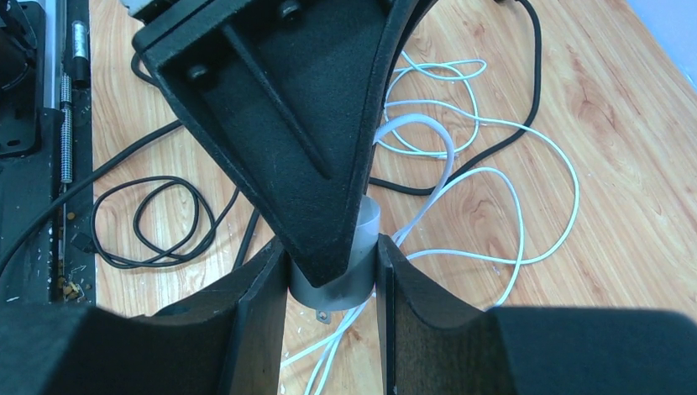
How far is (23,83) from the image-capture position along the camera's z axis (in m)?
0.364

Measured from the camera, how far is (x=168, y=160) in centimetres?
35.7

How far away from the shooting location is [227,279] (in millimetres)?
97

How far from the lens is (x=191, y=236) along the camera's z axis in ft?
1.085

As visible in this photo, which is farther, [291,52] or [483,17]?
[483,17]

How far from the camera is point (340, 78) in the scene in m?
0.098

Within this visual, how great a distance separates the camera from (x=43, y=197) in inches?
13.05

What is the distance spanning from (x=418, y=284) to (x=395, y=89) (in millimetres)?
356

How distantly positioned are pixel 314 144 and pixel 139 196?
304 mm

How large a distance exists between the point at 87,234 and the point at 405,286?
0.346 m

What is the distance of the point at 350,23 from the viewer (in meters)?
0.095

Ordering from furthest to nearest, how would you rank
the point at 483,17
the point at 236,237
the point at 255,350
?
the point at 483,17
the point at 236,237
the point at 255,350

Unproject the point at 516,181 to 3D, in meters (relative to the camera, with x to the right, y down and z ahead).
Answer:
(0.177, -0.016, 0.380)

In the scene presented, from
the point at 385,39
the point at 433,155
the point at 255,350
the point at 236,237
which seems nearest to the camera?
the point at 255,350

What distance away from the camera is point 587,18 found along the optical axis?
0.486m

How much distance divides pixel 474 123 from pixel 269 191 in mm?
351

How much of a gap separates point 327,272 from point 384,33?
0.071 m

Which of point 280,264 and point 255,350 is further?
point 280,264

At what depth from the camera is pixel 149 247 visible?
12.72 inches

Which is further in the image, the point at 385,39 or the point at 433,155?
the point at 433,155

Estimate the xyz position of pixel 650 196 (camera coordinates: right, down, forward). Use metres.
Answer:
(0.327, -0.001, 0.387)

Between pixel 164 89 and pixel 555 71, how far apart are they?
487mm

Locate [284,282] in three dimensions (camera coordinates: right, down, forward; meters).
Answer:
(-0.017, 0.023, 0.096)
